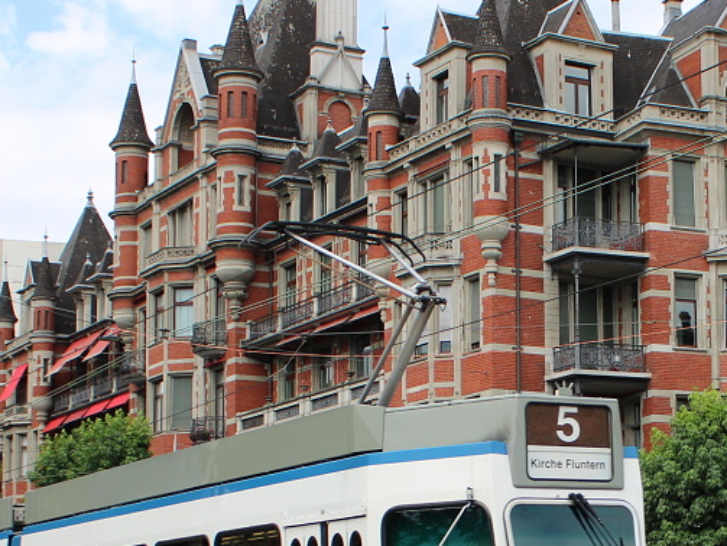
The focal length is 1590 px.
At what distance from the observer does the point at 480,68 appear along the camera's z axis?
43186 mm

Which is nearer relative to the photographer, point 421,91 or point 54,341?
point 421,91

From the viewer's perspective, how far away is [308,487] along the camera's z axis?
1164 centimetres

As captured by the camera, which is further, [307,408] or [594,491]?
[307,408]

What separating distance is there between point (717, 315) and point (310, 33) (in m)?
22.2

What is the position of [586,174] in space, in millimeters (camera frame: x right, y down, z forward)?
(6171, -2727, 44554)

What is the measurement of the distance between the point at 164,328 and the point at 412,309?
132 ft

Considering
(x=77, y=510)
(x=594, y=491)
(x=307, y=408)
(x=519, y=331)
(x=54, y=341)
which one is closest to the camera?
(x=594, y=491)

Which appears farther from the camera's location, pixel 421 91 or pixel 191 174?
pixel 191 174

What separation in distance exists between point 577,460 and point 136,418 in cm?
4416

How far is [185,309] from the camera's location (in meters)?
56.5

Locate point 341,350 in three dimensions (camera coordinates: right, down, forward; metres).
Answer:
(-0.67, 2.39, 49.12)

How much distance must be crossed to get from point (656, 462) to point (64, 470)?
72.8 feet

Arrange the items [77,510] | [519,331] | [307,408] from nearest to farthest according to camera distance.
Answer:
[77,510], [519,331], [307,408]

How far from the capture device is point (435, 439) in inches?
428

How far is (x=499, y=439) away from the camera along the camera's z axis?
10.7m

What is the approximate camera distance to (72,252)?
244 ft

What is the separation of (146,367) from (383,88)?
15.2 metres

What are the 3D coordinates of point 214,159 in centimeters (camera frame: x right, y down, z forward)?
(-504, -382, 5432)

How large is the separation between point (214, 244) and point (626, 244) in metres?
16.2

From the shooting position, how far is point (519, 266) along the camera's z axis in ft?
138

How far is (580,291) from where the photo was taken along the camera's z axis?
143 feet

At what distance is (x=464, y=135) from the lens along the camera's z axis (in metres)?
43.4
